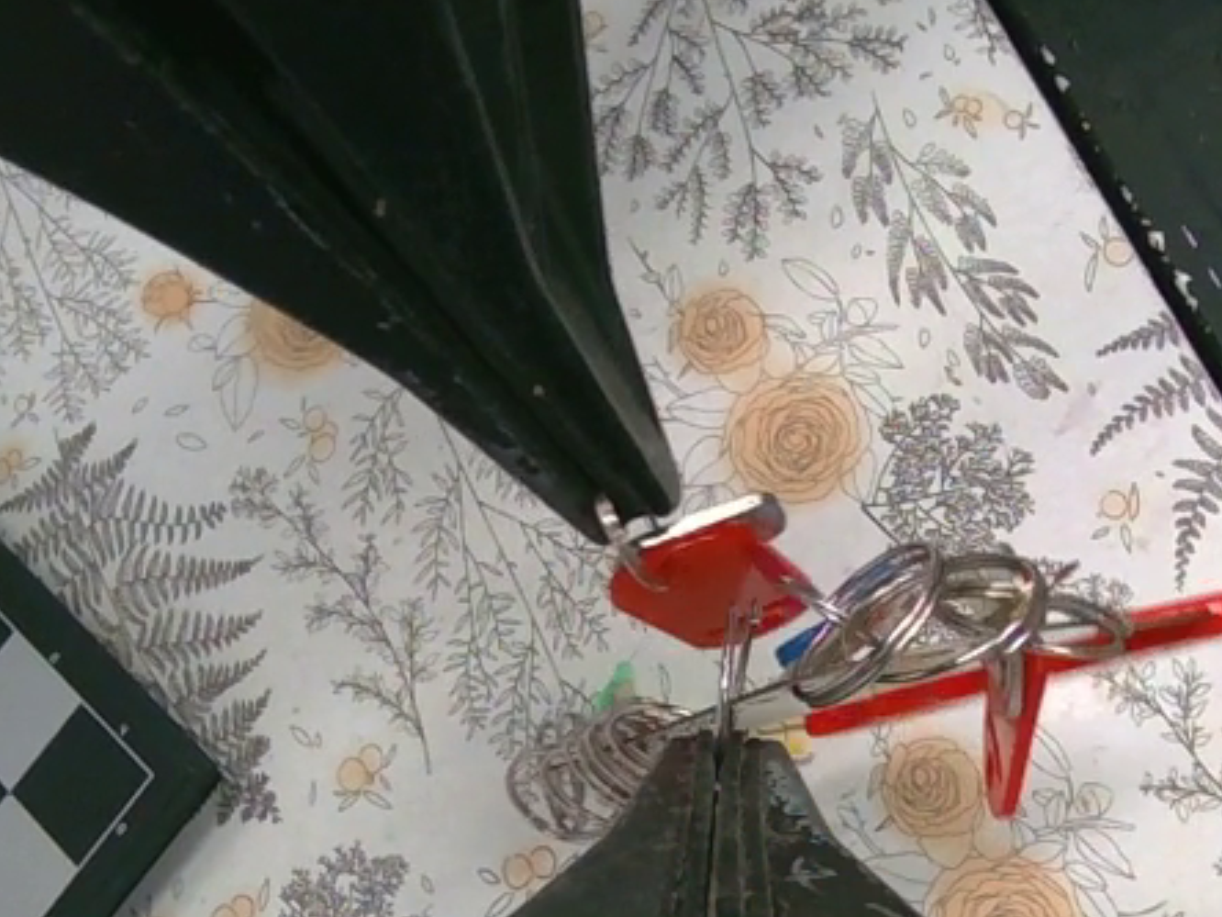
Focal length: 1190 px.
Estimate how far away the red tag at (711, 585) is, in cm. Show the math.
Physical size ≈ 2.3 cm
Edge pixels: (626, 610), (790, 563)
Apparent size = √((790 − 626)² + (610 − 563)²) = 171 px
Depth = focal length × physical size ÷ apparent size = 1190 × 2.3 ÷ 171 = 16.0 cm
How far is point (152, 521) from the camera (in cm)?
38.6
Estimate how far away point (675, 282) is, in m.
0.359
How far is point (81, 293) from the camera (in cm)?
41.1
